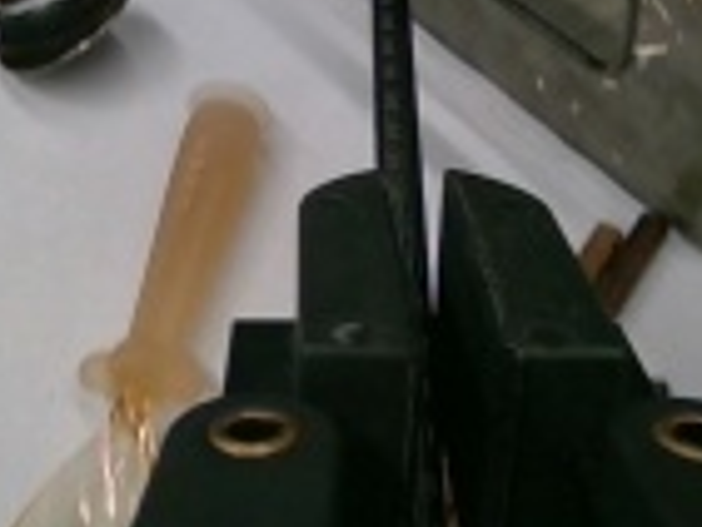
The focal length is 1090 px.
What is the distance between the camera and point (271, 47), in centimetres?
Approx. 28.9 cm
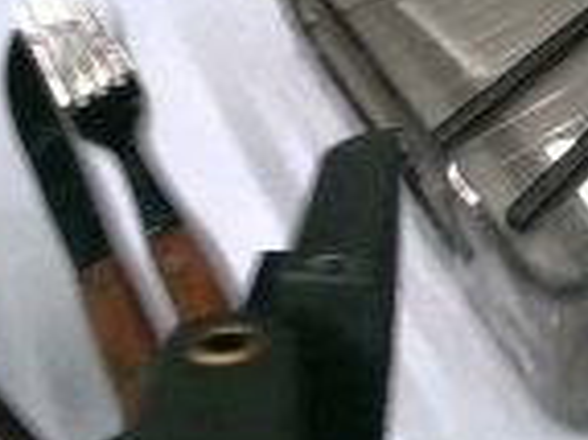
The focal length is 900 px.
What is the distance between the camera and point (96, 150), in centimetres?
Approx. 27.7 cm
